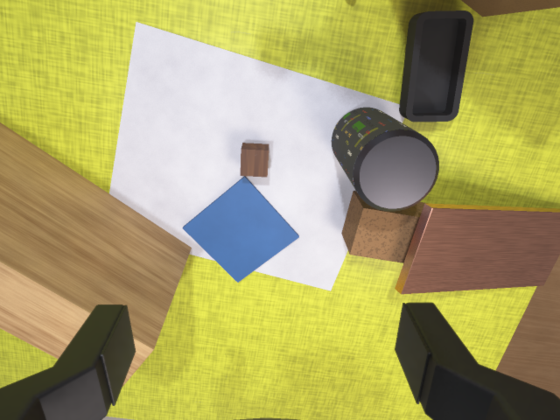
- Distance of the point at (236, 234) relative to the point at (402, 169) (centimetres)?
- ~21.3 cm
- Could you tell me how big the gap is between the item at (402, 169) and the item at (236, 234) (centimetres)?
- ~8.7 cm
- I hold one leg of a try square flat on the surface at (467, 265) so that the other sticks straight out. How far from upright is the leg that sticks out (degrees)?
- ~19 deg
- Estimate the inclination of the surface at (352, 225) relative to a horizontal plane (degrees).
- ~90 deg
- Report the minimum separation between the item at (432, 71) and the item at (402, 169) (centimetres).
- ~1.1 cm
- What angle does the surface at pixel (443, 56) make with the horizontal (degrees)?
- ~0 deg
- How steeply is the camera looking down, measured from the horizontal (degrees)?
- ~67 deg
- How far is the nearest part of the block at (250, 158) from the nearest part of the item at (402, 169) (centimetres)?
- ~6.5 cm
